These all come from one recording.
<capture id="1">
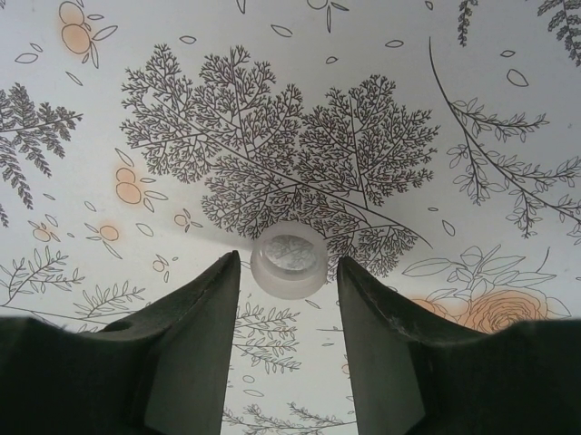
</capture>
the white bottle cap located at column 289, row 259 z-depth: 15.1 centimeters.
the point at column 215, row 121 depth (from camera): 13.6 centimeters.
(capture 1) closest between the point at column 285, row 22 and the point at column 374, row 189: The point at column 285, row 22.
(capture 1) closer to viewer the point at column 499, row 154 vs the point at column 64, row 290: The point at column 499, row 154.
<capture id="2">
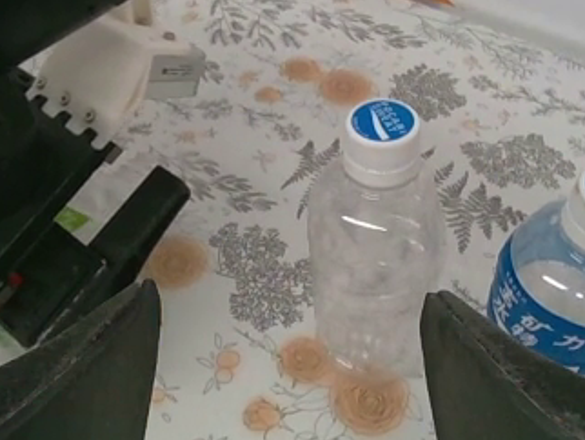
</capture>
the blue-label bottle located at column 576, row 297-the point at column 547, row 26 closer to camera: The blue-label bottle located at column 576, row 297.
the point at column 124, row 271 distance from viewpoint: 32.1 centimeters.
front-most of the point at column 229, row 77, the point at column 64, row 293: The point at column 64, row 293.
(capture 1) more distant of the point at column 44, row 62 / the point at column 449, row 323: The point at column 44, row 62.
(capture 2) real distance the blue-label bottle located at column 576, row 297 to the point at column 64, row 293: 20.9 centimeters.
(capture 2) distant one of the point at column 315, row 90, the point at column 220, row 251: The point at column 315, row 90.
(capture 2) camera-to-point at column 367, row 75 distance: 54.6 centimeters.
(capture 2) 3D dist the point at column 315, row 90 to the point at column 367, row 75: 4.3 centimeters.
